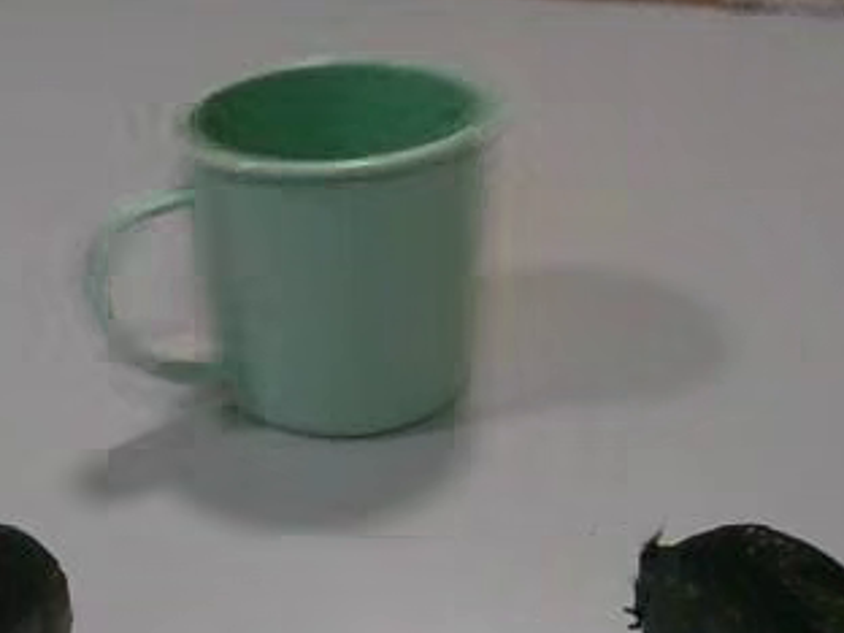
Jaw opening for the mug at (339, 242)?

0.098 metres

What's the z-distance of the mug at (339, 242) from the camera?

0.264 metres

